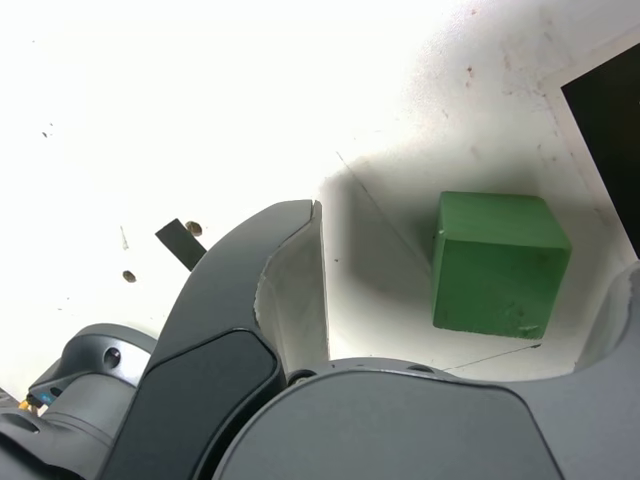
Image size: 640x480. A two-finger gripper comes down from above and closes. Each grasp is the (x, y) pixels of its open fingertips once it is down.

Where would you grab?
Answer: [[392, 235], [583, 259]]

